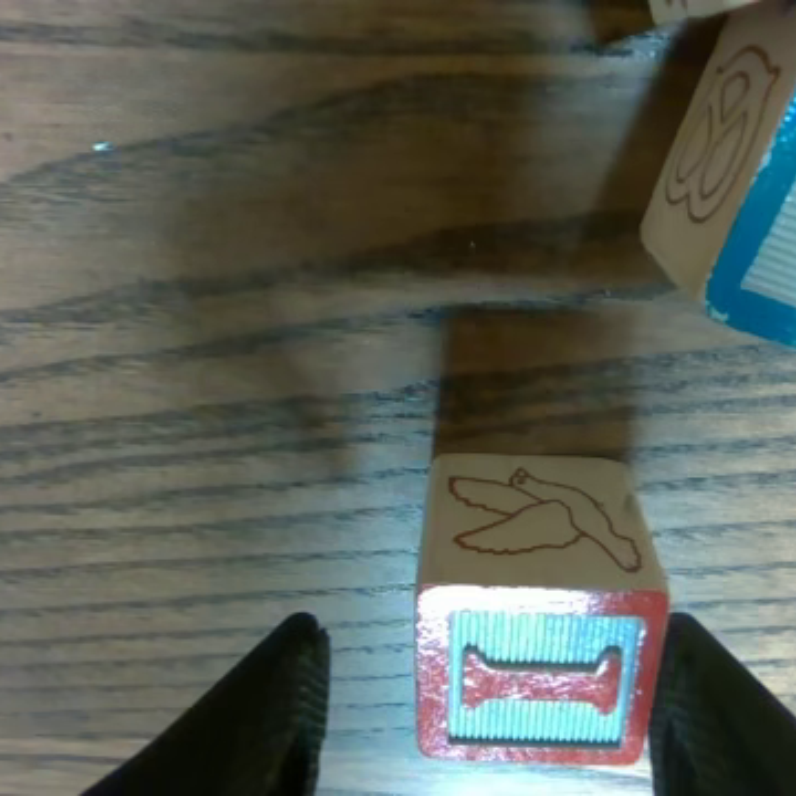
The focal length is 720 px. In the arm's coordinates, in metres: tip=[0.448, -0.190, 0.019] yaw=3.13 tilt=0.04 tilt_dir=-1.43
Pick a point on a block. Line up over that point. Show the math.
Block: at (542, 582)
Where the gripper would land: (470, 654)
Error right in the picture: about 0.009 m
Error up in the picture: about 0.015 m
Picture right, in the arm's axes = (cos(yaw), sin(yaw)) = (cos(3.13), sin(3.13)) = (-1.000, 0.012)
Picture up, in the arm's axes = (-sin(yaw), cos(yaw)) = (-0.012, -1.000)
Move = error right * picture right + error up * picture up = 0.009 * (-1.000, 0.012) + 0.015 * (-0.012, -1.000) = (-0.009, -0.015) m
Goal = tip + move = (0.448, -0.190) + (-0.009, -0.015) = (0.439, -0.205) m
Distance to move = sqrt((-0.009)^2 + (-0.015)^2) = 0.017 m
Lined up before the move (within 0.02 m)? 0.017 < 0.02, so yes
